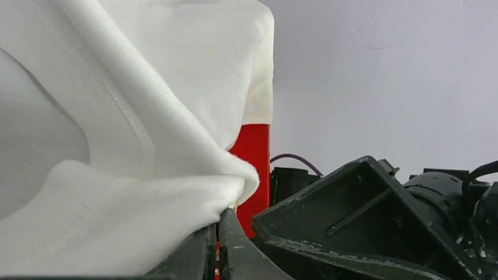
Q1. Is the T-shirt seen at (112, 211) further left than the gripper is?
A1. Yes.

